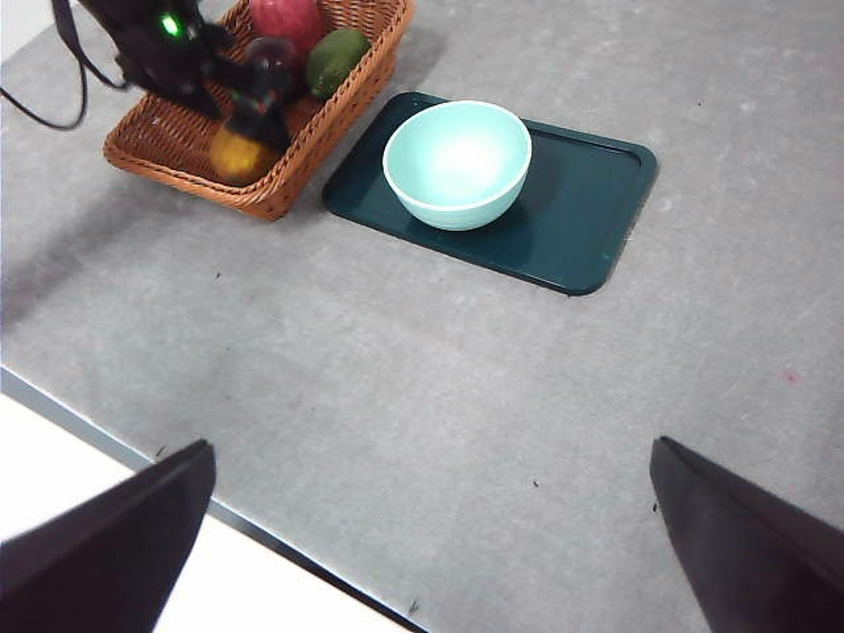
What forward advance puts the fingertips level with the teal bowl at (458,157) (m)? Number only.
0.436
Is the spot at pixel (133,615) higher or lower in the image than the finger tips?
lower
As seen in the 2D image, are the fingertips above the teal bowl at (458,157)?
no
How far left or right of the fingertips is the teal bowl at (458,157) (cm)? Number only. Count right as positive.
+2.3
